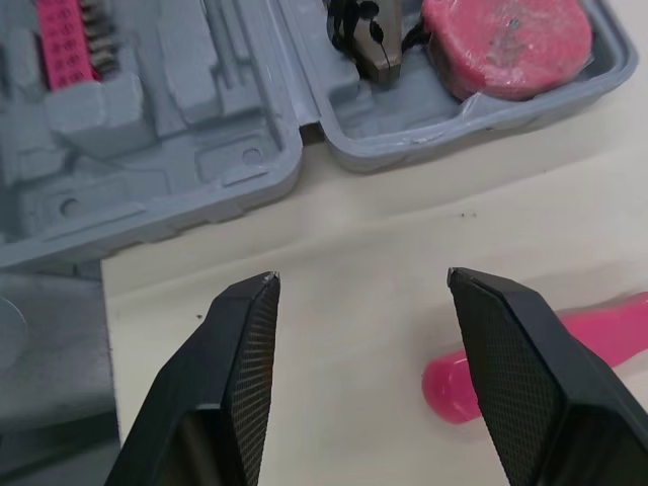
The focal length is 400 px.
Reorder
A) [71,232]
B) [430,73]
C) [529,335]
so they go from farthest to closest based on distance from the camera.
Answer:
[430,73], [71,232], [529,335]

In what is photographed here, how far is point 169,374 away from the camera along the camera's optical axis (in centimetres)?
6.3

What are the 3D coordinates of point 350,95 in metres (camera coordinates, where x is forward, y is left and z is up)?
(0.156, -0.011, 0.060)

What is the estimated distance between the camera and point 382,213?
0.16 m

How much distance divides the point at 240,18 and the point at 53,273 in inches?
4.94

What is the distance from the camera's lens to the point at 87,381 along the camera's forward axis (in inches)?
5.74

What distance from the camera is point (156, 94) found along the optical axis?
162mm

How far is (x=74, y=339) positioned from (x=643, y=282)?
0.22 metres

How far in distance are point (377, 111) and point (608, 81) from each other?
8.5 cm

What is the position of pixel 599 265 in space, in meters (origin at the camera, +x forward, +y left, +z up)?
(0.151, -0.108, -0.008)

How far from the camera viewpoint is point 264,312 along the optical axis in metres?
0.08

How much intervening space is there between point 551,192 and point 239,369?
15.1cm

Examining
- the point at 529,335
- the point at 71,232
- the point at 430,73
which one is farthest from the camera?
the point at 430,73

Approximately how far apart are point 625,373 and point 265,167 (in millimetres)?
150

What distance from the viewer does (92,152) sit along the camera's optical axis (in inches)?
6.19

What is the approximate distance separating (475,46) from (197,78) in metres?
0.11

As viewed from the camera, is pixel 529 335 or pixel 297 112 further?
pixel 297 112

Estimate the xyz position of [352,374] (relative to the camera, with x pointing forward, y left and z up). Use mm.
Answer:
(143, -11, -46)

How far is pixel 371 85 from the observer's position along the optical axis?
0.529ft

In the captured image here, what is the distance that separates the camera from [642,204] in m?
0.16

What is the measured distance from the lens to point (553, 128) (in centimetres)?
15.8

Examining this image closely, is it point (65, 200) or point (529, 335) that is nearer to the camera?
point (529, 335)
